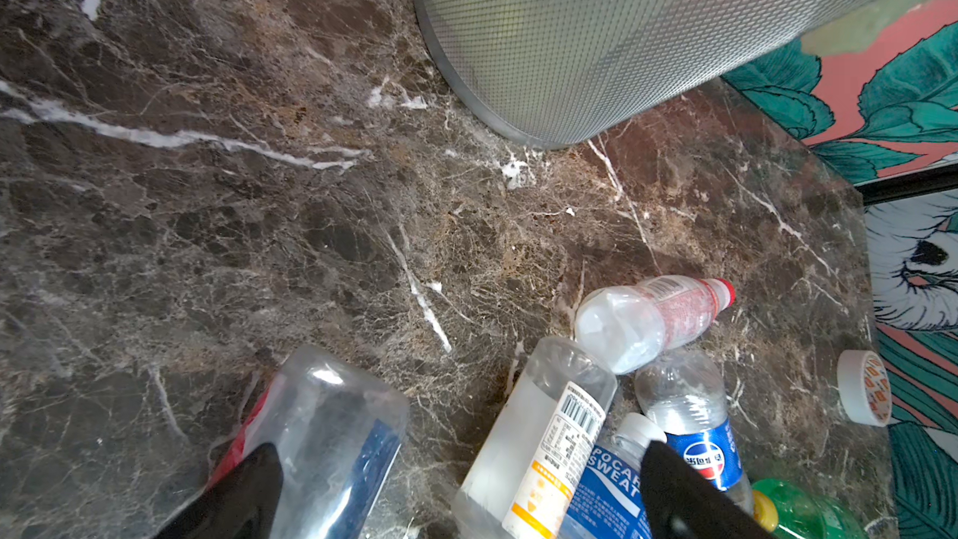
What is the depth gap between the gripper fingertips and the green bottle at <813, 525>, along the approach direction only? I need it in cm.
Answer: 12.2 cm
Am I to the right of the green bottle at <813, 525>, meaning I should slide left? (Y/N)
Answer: N
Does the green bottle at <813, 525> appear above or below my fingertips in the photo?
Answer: below
